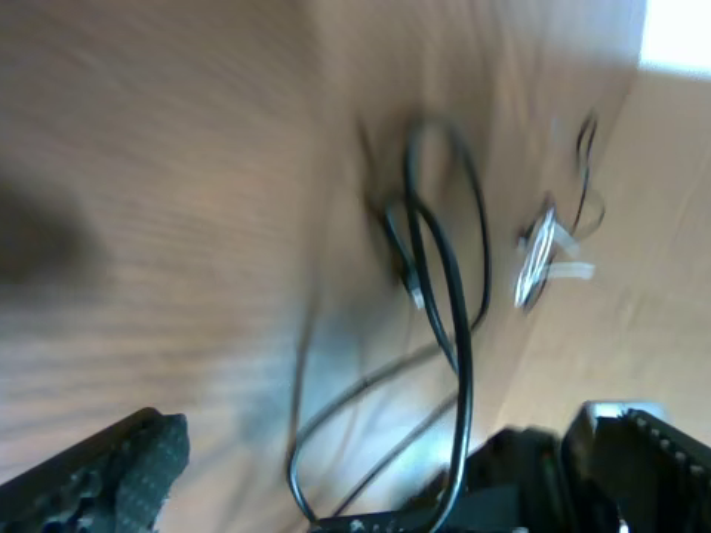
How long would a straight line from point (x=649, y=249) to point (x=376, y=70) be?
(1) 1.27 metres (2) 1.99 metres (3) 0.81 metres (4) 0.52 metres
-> 3
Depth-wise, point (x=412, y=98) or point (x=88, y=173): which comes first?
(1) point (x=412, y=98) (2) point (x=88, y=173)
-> 2
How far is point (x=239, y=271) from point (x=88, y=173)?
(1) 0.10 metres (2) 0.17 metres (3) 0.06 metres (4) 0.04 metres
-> 3
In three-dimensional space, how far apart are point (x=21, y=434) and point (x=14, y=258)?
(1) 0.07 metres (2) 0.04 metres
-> 2
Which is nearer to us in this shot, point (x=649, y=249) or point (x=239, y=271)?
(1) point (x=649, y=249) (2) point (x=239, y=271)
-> 2
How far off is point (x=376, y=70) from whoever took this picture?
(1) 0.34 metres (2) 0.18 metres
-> 2
